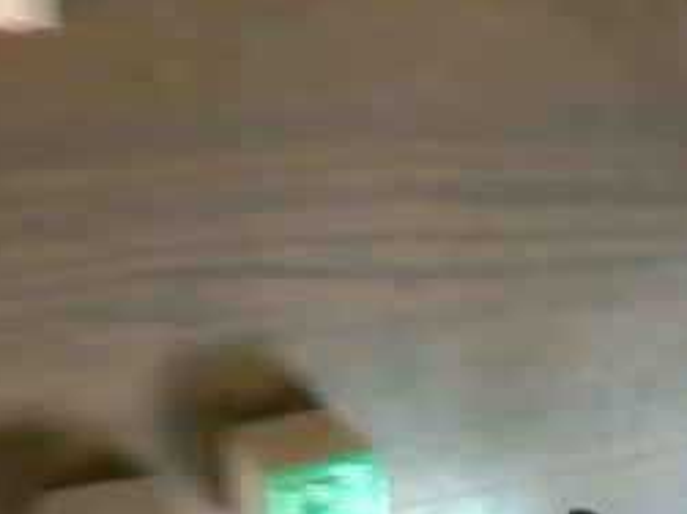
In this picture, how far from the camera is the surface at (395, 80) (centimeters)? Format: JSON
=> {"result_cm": 24}
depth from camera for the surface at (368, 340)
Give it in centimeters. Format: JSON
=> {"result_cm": 25}
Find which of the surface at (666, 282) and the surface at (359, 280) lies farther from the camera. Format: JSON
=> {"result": "surface at (666, 282)"}
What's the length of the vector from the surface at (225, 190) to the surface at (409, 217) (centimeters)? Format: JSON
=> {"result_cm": 5}
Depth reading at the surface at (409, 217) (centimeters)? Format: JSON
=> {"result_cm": 25}
